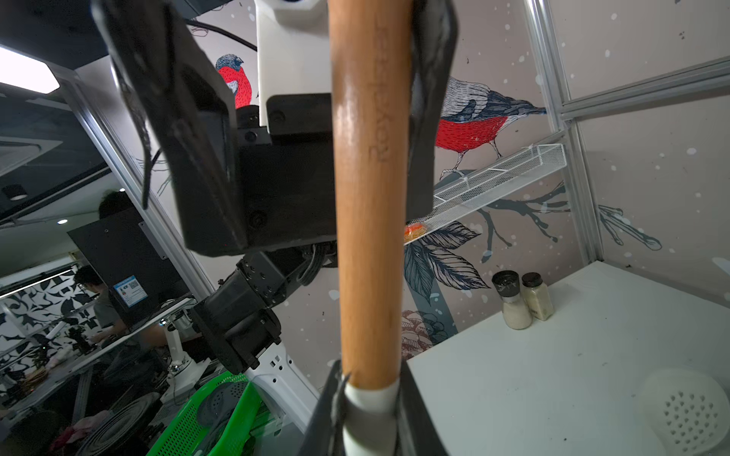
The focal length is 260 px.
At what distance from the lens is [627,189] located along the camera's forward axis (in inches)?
24.70

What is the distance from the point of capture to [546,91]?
2.202 ft

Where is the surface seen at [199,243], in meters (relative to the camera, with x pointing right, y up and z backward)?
(-0.061, -0.006, -0.094)

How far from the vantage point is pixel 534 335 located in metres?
0.618

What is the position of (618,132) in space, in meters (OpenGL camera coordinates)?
(0.584, 0.201, -0.592)

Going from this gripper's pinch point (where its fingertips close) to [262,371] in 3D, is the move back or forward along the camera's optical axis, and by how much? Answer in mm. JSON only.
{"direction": "forward", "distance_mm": 302}

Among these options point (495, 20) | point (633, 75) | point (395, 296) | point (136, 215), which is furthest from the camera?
point (136, 215)

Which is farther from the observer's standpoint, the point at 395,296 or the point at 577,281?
the point at 577,281

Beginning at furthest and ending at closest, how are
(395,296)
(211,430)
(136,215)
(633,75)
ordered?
(211,430) → (136,215) → (633,75) → (395,296)

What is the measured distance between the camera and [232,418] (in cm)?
63.5

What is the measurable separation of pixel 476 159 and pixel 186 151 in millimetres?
734

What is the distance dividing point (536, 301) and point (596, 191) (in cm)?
34.6

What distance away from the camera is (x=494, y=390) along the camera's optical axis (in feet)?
1.791

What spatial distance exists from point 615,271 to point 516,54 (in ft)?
1.935

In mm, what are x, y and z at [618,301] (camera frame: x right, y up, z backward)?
(590, -166, -599)

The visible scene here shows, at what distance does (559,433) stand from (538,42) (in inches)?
31.07

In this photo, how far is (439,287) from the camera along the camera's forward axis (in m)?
0.761

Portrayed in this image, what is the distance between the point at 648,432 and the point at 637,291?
0.326 m

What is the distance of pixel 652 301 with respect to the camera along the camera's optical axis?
563 millimetres

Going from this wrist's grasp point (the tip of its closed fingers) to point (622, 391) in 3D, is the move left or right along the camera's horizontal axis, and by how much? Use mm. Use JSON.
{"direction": "right", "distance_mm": 448}

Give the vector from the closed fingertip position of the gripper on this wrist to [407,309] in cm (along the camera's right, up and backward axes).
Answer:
(12.3, -18.4, -66.7)

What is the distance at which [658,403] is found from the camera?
16.31 inches

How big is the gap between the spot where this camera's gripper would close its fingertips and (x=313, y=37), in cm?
15.5

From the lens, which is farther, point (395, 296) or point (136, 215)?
point (136, 215)

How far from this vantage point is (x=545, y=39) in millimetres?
627

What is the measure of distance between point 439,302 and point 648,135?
1.943 ft

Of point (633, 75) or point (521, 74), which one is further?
point (521, 74)
